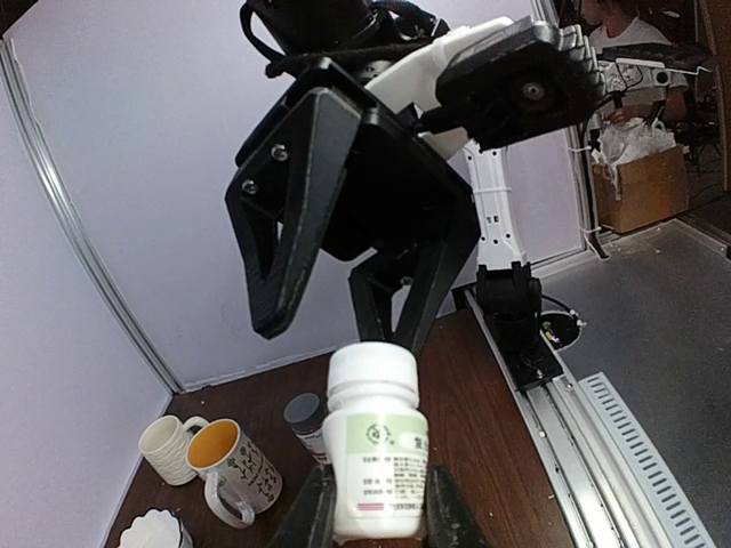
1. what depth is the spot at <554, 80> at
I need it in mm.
I'd estimate 97 millimeters.
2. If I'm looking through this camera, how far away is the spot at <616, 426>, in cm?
I'd estimate 37.8 centimeters.
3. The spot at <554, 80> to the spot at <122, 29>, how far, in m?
Just about 0.794 meters.
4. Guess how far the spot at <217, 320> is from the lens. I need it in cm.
Estimated at 78.5 centimeters.
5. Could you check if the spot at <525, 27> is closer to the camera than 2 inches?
No
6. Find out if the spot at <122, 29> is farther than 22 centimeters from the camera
Yes
